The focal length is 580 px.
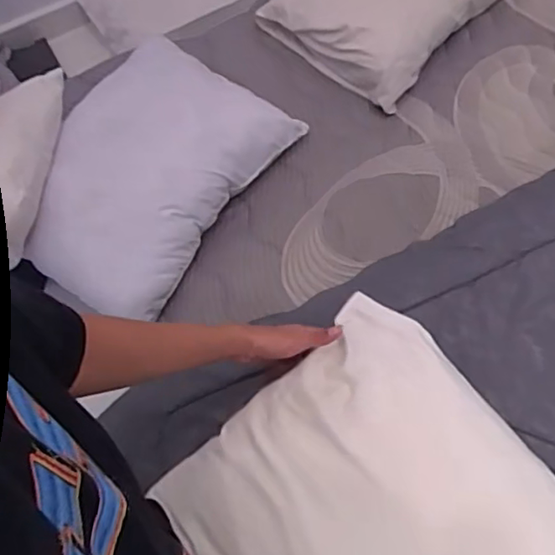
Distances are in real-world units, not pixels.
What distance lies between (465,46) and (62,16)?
1030mm

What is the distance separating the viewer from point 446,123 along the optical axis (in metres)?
1.306

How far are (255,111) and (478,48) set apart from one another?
1.978 ft

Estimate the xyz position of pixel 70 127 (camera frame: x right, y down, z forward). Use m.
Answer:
(-0.394, -0.284, 1.105)

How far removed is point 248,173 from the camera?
116.5 cm

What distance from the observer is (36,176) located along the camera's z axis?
1.040 m

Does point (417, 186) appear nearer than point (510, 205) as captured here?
No

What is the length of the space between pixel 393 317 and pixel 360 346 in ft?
0.214

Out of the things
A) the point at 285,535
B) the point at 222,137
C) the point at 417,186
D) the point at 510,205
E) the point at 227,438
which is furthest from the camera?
the point at 417,186

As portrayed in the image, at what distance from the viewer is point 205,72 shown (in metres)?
1.223

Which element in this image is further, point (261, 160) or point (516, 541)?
point (261, 160)

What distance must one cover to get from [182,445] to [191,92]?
0.725 meters

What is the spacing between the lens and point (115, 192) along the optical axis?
1085 millimetres

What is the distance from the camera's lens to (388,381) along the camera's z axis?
2.162 ft

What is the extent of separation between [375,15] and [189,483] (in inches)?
41.34

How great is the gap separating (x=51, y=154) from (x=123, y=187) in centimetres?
13.8

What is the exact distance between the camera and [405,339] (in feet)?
2.267

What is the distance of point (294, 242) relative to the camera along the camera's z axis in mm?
1218

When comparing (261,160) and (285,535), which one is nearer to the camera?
(285,535)

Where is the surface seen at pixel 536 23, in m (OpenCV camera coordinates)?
(0.622, -0.610, 1.394)

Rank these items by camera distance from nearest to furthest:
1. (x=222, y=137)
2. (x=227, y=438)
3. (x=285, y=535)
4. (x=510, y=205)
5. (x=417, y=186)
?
(x=285, y=535) < (x=227, y=438) < (x=510, y=205) < (x=222, y=137) < (x=417, y=186)

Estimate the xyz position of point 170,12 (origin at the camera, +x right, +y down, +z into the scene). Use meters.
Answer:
(-0.287, -0.714, 1.565)

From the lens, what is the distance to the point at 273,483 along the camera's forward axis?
0.625 meters
